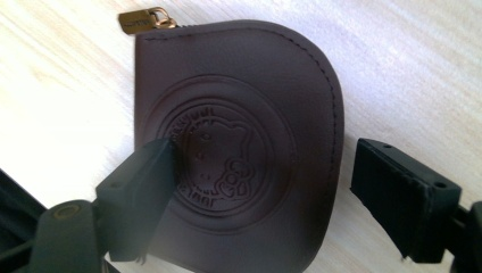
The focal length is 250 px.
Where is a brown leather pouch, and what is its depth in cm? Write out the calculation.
Position in the image: (238, 93)
Endpoints: (136, 146), (341, 146)
Span in the image = 341 - 136 = 205 px
Real span ~ 7.8 cm
Depth = focal length * real span / span in the image = 250 * 7.8 / 205 = 9.5 cm
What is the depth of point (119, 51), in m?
0.124
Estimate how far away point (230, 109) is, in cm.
9.2
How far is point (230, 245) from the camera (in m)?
0.103
